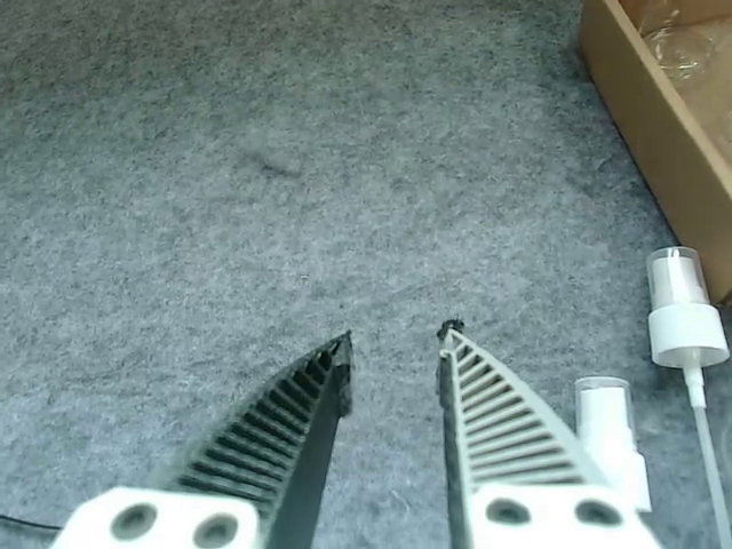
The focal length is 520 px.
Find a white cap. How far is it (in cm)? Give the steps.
Pixel: (684, 325)
Endpoints: (669, 248), (693, 365)
Size in the image = sqrt((693 - 669)^2 + (365 - 248)^2) = 119 px
Actual size: about 4.4 cm
Depth = focal length * actual size / size in the image = 520 * 4.4 / 119 = 19.2 cm
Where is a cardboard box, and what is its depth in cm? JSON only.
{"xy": [669, 128], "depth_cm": 19.8}
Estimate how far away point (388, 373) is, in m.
0.208
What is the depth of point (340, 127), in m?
0.270
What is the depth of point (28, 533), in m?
0.201
